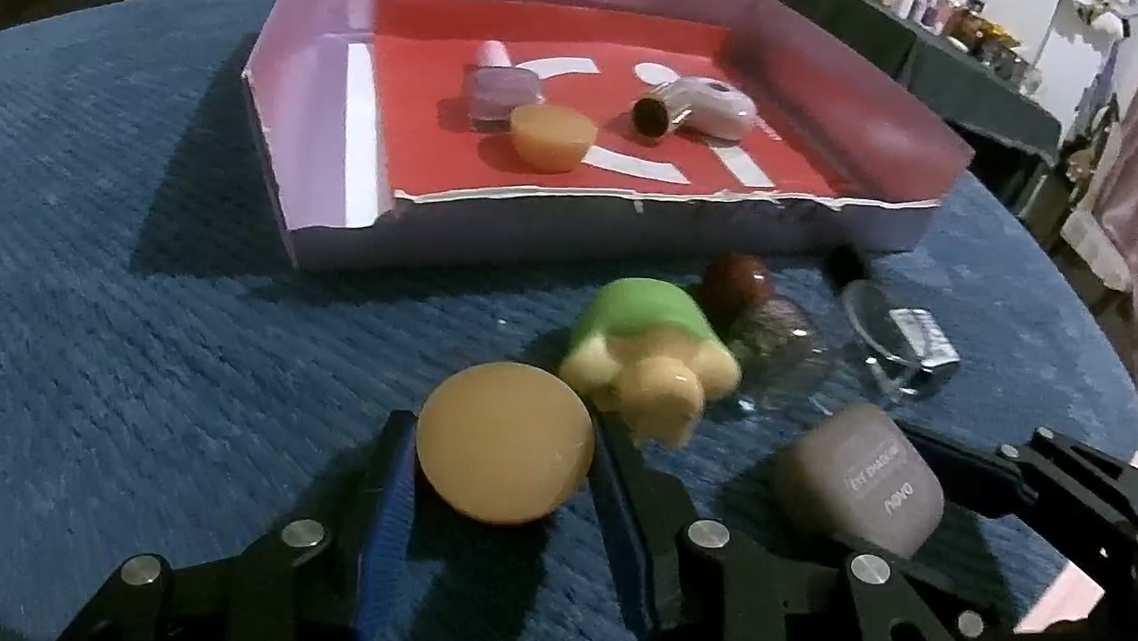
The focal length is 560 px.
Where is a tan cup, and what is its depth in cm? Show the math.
Position in the image: (550, 136)
Endpoints: (508, 133), (592, 145)
Size in the image = √((592 - 508)² + (145 - 133)²) = 85 px
Physical size ≈ 3.5 cm
Depth = focal length × physical size / size in the image = 560 × 3.5 / 85 = 23.1 cm
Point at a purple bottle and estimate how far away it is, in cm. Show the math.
Position in the image: (499, 91)
Endpoints: (466, 84), (541, 80)
Size in the image = √((541 - 466)² + (84 - 80)²) = 75 px
Physical size ≈ 3.5 cm
Depth = focal length × physical size / size in the image = 560 × 3.5 / 75 = 26.1 cm
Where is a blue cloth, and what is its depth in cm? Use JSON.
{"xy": [60, 297], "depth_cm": 14.4}
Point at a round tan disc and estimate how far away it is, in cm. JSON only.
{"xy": [505, 454], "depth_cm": 11.2}
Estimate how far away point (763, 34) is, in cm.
34.7
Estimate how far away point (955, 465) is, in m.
0.119
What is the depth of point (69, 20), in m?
0.328
